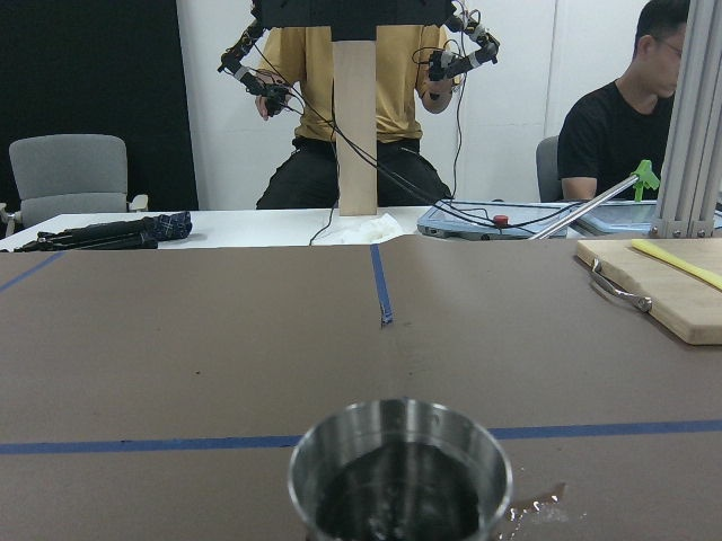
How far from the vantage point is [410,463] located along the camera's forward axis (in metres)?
0.136

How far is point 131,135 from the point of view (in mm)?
2265

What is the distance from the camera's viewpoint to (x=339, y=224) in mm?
1204

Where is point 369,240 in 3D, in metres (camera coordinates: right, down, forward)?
(0.015, -0.062, 0.993)

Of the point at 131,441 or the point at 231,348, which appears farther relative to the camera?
the point at 231,348

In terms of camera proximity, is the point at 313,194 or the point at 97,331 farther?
the point at 313,194

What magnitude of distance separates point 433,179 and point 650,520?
1.364 meters

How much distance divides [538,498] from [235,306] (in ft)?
1.074

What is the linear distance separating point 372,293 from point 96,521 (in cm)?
32.1

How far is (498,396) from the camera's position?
346mm

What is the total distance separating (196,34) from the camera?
7.482 ft

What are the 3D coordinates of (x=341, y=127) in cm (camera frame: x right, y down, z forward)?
(-4.7, -33.8, 121.8)

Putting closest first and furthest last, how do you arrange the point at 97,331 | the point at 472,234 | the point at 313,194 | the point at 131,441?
the point at 131,441 < the point at 97,331 < the point at 472,234 < the point at 313,194

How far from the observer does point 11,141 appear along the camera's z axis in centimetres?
222.3

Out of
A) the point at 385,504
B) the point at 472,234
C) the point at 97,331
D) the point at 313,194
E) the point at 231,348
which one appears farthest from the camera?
the point at 313,194

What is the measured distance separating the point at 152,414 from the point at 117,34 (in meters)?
2.269

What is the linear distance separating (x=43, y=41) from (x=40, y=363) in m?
2.252

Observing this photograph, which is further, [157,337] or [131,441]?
[157,337]

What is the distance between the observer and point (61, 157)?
2.146m

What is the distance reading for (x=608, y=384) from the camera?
356 mm

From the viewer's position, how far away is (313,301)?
0.508 m

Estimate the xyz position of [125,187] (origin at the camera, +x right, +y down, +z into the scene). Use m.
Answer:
(-1.017, -0.370, 2.262)

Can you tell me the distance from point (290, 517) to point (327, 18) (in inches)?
43.59
